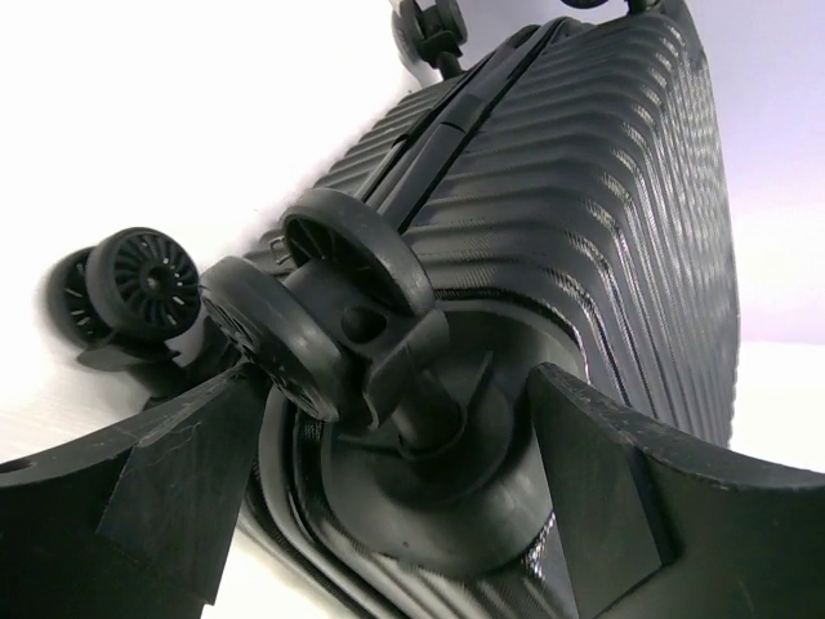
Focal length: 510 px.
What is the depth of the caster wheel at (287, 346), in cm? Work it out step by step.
Real size ~ 4.0 cm
Opposite edges: (215, 266), (342, 407)
Size in the image = sqrt((342 - 215)**2 + (407 - 266)**2) = 190 px
Distance = focal length * real size / size in the image = 510 * 4.0 / 190 = 10.7 cm
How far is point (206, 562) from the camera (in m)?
0.110
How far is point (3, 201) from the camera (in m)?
0.199
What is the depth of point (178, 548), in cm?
9.6
